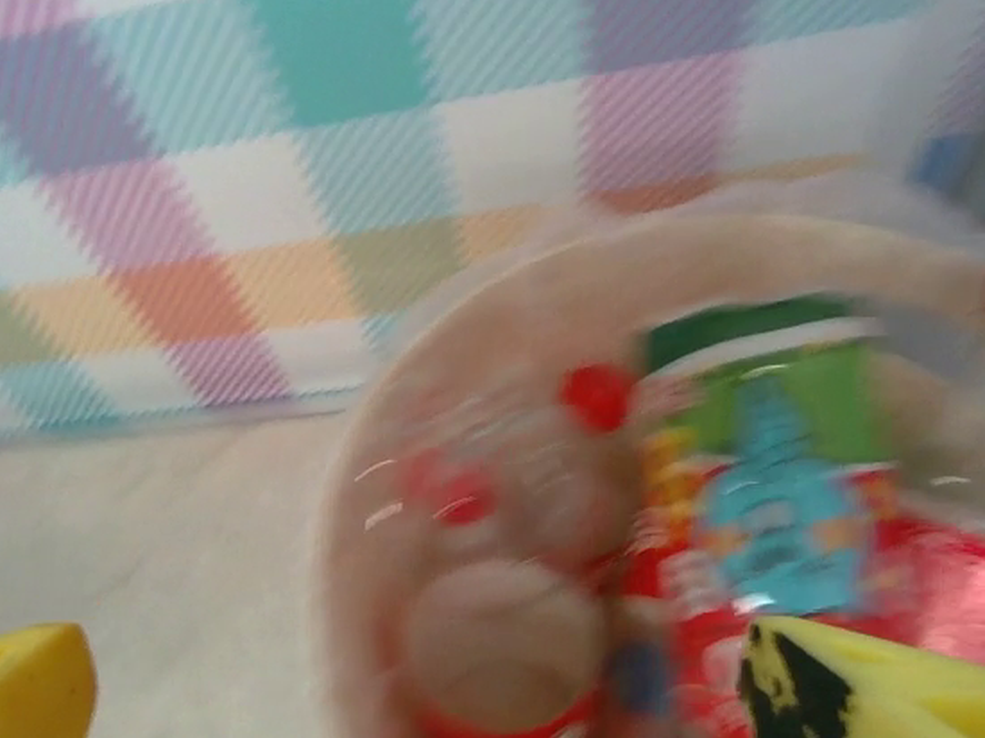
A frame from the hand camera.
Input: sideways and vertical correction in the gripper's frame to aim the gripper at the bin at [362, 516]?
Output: left 1.6 cm / down 7.4 cm
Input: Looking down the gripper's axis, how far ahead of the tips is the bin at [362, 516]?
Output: 13.2 cm
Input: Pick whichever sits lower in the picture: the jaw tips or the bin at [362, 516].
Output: the jaw tips
